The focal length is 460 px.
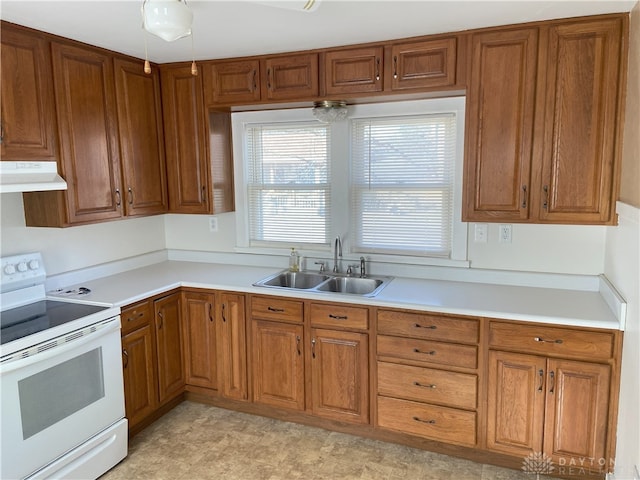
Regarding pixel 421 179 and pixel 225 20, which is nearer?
pixel 225 20

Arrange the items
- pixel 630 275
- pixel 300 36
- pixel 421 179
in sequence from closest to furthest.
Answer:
1. pixel 630 275
2. pixel 300 36
3. pixel 421 179

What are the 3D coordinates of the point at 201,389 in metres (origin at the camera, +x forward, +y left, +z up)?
(3.13, 0.81, -1.03)

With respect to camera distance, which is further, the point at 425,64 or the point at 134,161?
the point at 134,161

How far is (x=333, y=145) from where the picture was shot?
313 centimetres

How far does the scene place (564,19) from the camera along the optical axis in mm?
2262

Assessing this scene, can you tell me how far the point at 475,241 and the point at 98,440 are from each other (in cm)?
243

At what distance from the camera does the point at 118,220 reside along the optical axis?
9.89ft

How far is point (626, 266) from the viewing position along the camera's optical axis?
210 centimetres

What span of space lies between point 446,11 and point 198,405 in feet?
9.39

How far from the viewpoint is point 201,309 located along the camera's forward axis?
9.95 ft

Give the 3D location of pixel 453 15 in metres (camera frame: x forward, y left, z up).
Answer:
(2.20, -0.64, 1.08)

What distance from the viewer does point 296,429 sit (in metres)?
2.90

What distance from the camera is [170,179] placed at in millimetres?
3289

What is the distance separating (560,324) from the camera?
2.21m

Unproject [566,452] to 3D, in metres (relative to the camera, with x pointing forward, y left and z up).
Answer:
(2.30, -1.24, -1.07)

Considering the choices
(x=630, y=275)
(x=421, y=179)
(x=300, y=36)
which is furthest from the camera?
(x=421, y=179)

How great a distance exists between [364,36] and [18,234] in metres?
2.25

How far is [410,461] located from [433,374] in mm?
525

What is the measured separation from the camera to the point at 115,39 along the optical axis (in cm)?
257

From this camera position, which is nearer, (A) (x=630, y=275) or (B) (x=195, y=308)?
(A) (x=630, y=275)

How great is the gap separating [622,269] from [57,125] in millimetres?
3008

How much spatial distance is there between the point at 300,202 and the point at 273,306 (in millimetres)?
859
